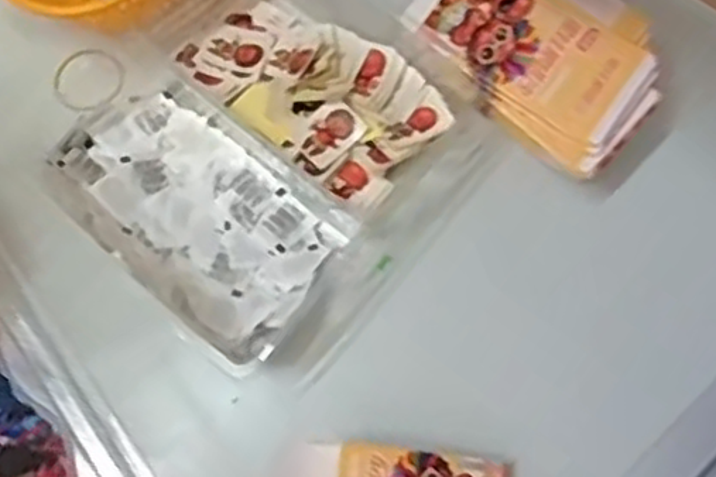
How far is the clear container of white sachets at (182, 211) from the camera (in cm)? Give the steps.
Edges: (79, 118), (306, 308)
Actual span ≈ 16.8 cm
Apparent span = √((306 − 79)² + (308 − 118)²) = 296 px
Focal length ≈ 870 px
Depth = focal length × actual span / apparent span = 870 × 16.8 / 296 = 49.4 cm
